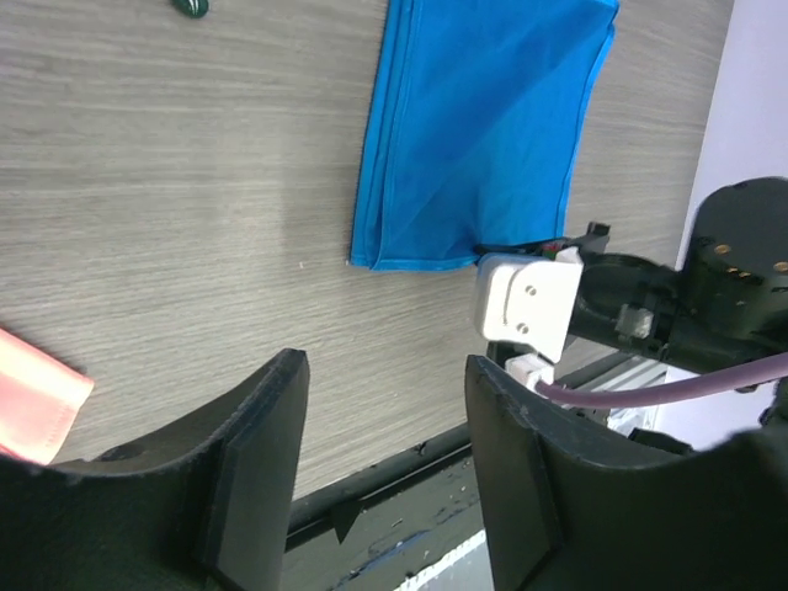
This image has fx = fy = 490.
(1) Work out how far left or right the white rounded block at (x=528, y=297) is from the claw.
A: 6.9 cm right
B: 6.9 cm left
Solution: A
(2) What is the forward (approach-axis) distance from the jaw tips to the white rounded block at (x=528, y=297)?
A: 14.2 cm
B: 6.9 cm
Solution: B
